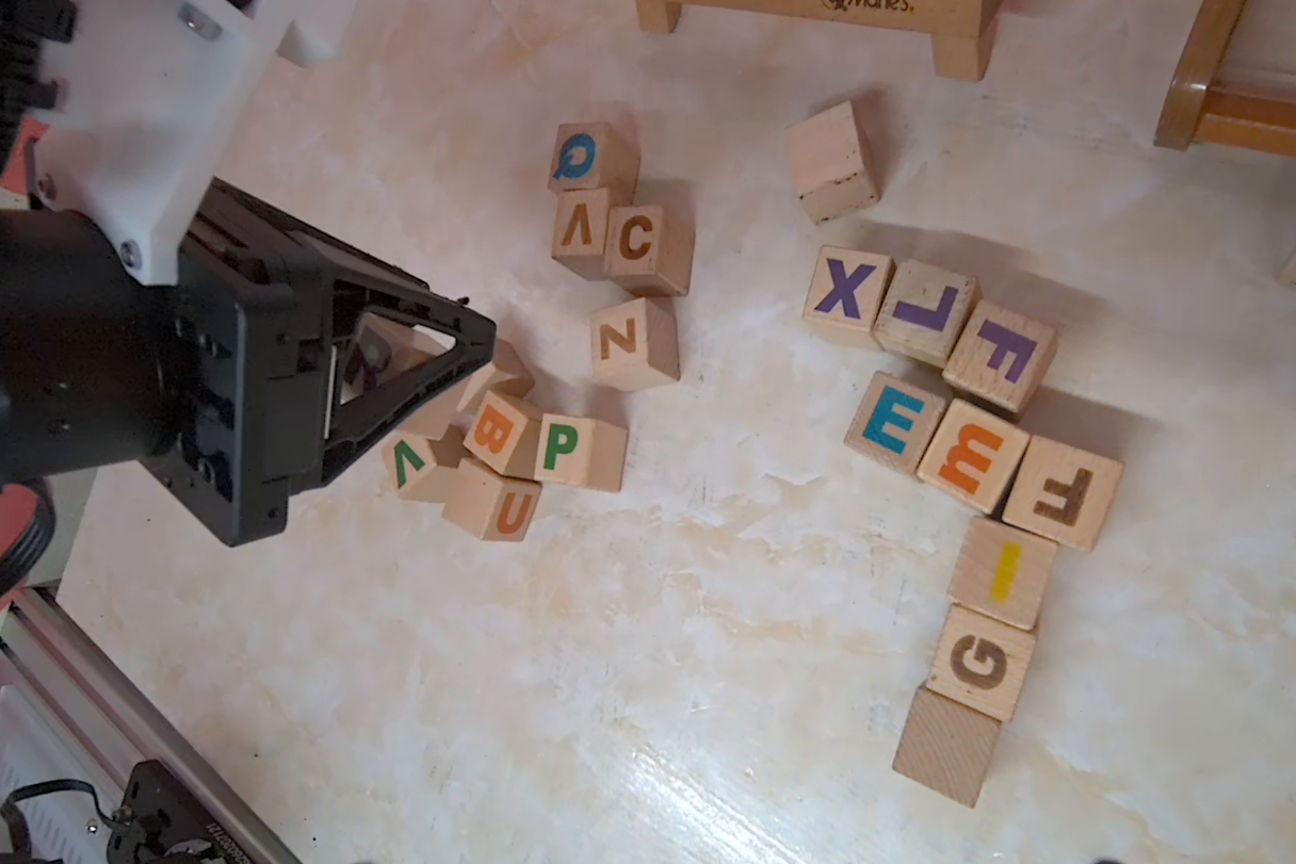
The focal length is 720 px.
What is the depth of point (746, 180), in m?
0.333
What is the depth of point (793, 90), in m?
0.328
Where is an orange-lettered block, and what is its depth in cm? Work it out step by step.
Position in the image: (979, 444)
Endpoints: (934, 435), (1012, 476)
Apparent size = √((1012 - 934)² + (476 - 435)²) = 88 px
Actual size ≈ 2.9 cm
Distance = focal length × actual size / apparent size = 720 × 2.9 / 88 = 23.7 cm
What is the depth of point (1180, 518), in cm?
25.1
